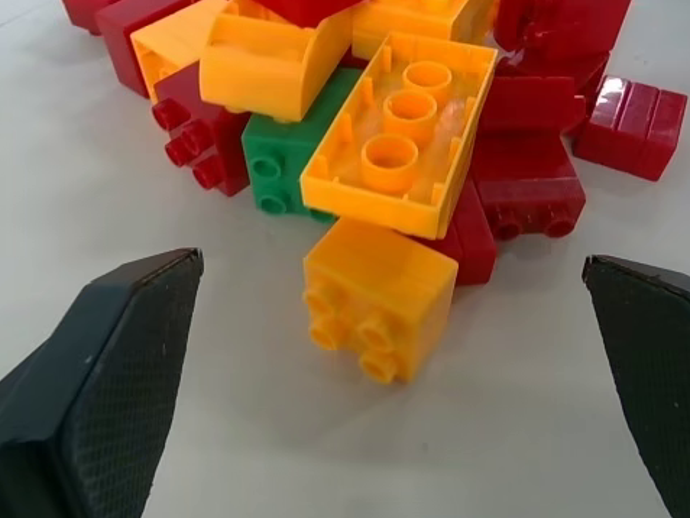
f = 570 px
(1) Point to a small yellow cube. Don't guess: give "unknown" if it isn't shown.
Solution: (375, 297)
(2) Find a red brick and give the pixel. Don't guess: give "unknown" if it isn't shown.
Solution: (203, 141)
(3) Locate a long yellow brick with one point. Don't guess: give "unknown" if it isn't shown.
Solution: (399, 138)
